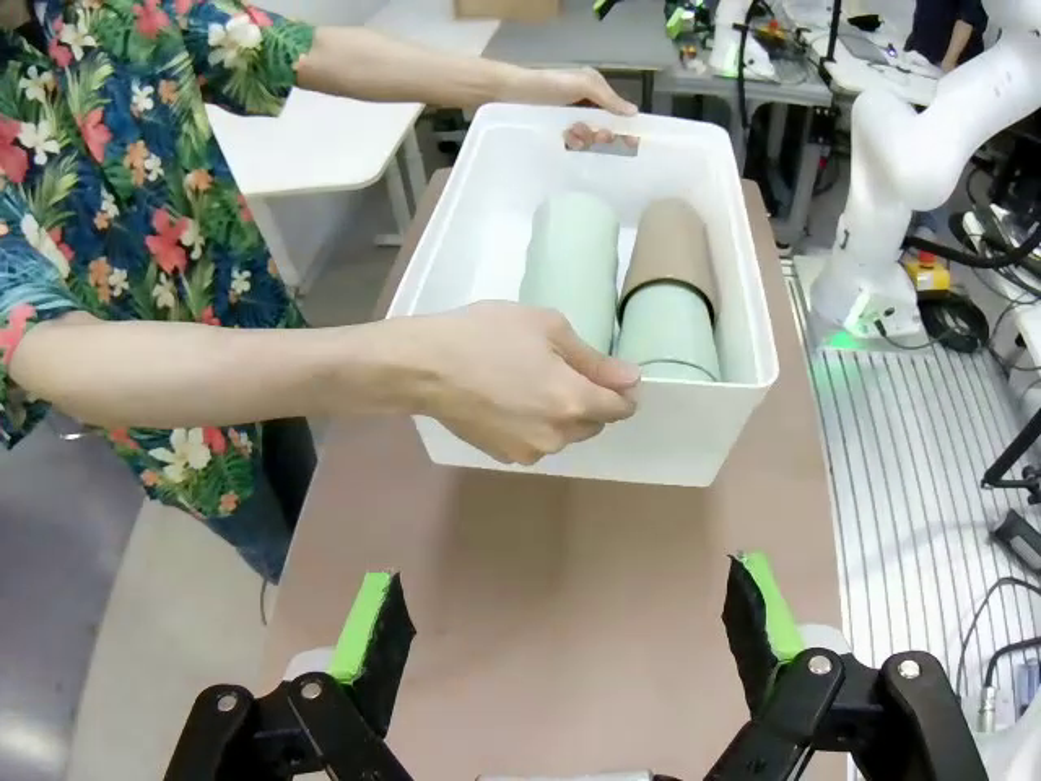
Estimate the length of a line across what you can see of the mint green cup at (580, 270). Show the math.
Physical span ≈ 7.9 cm
Endpoints: (527, 260), (615, 277)
Apparent span = √((615 - 527)² + (277 - 260)²) = 90 px
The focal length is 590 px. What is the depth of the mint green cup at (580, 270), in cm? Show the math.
Depth = focal length · physical span / apparent span = 590 · 7.9 / 90 = 51.8 cm
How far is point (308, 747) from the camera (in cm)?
8.9
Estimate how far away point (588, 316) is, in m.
0.467
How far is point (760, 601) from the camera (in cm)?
11.3
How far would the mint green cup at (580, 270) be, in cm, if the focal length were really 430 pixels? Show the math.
Depth = focal length · physical span / apparent span = 430 · 7.9 / 90 = 37.7 cm
